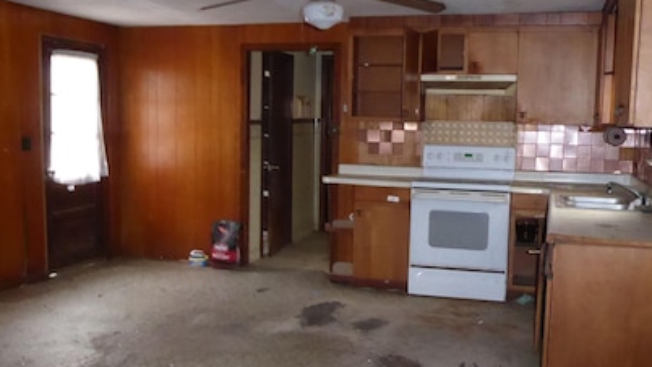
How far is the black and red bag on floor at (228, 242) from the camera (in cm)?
600.0
